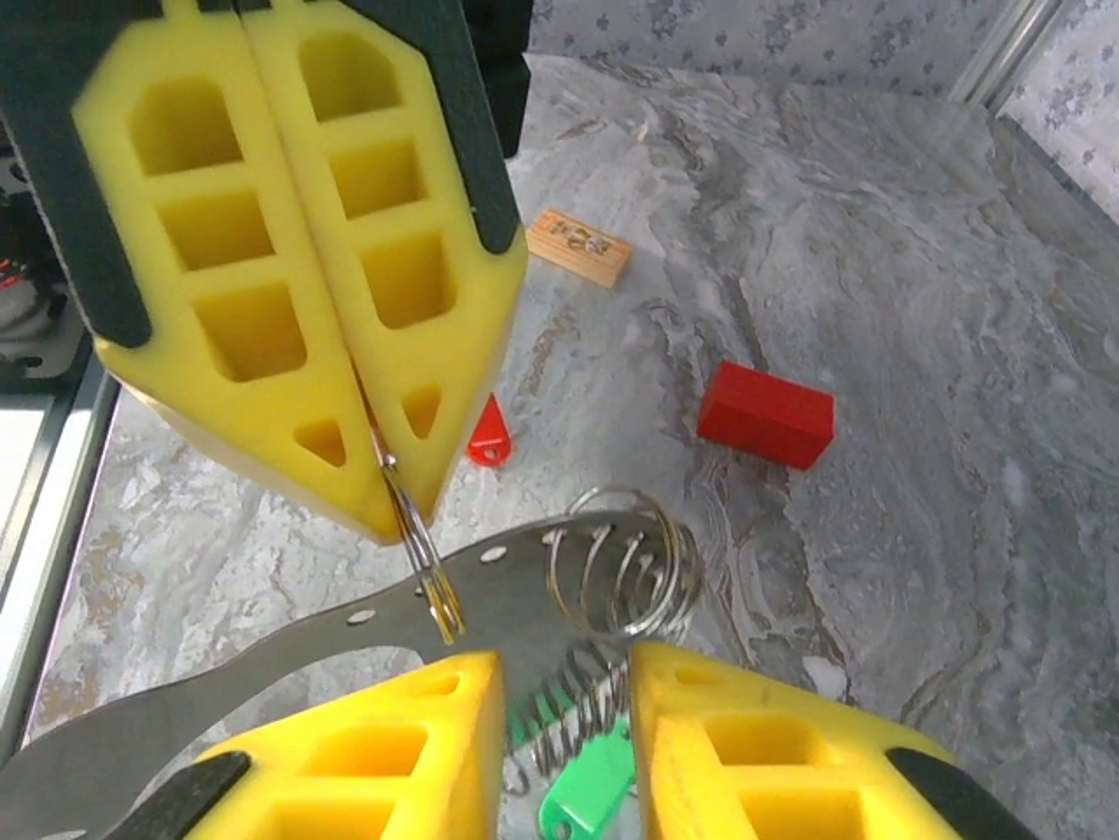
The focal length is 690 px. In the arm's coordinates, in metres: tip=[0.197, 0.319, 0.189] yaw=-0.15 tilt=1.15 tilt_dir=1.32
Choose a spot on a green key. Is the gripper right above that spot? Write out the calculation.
Green key: pixel (583, 802)
Going straight down, the gripper lands: below the image
Offset right in the image ~ 0.040 m
Offset up in the image ~ 0.016 m
Image right, in the arm's axes = (cos(yaw), sin(yaw)) = (cos(-0.15), sin(-0.15)) = (0.989, -0.149)
Image up, in the arm's axes = (-sin(yaw), cos(yaw)) = (0.149, 0.989)
Move = offset right * image right + offset up * image up = 0.040 * (0.989, -0.149) + 0.016 * (0.149, 0.989) = (0.042, 0.010) m
New position = tip + move = (0.197, 0.319) + (0.042, 0.010) = (0.239, 0.329) m
Distance to move = sqrt(0.042**2 + 0.010**2) = 0.043 m
Lined up (within 0.02 m)? 0.043 >= 0.02, so no
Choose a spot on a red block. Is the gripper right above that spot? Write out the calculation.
Red block: pixel (766, 415)
Going straight down, the gripper lands: below the image
Offset right in the image ~ 0.128 m
Offset up in the image ~ 0.177 m
Image right, in the arm's axes = (cos(yaw), sin(yaw)) = (cos(-0.15), sin(-0.15)) = (0.989, -0.149)
Image up, in the arm's axes = (-sin(yaw), cos(yaw)) = (0.149, 0.989)
Move = offset right * image right + offset up * image up = 0.128 * (0.989, -0.149) + 0.177 * (0.149, 0.989) = (0.153, 0.156) m
New position = tip + move = (0.197, 0.319) + (0.153, 0.156) = (0.350, 0.475) m
Distance to move = sqrt(0.153**2 + 0.156**2) = 0.219 m
Lined up (within 0.02 m)? 0.219 >= 0.02, so no
